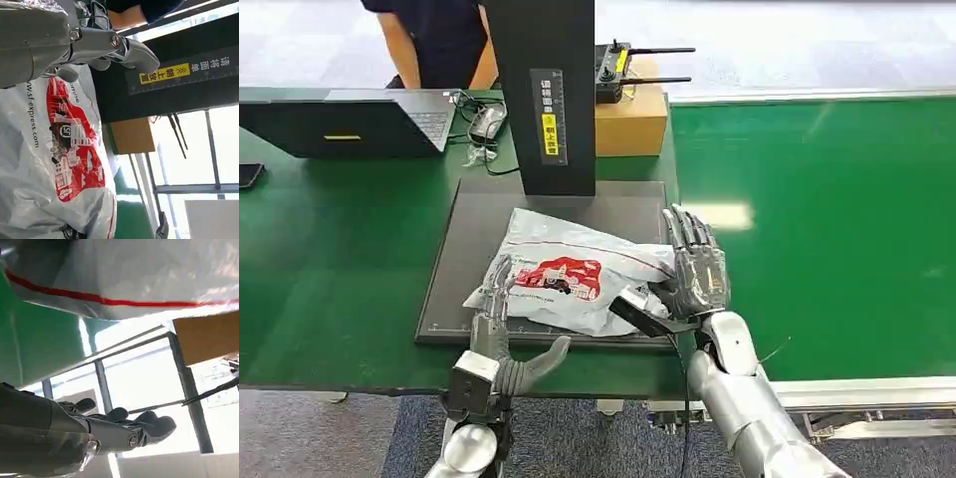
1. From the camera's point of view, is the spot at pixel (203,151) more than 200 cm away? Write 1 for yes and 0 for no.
1
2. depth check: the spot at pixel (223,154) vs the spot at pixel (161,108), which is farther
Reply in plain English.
The spot at pixel (223,154), I'd say.
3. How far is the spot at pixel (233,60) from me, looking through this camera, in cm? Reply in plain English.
That's 38.4 cm.
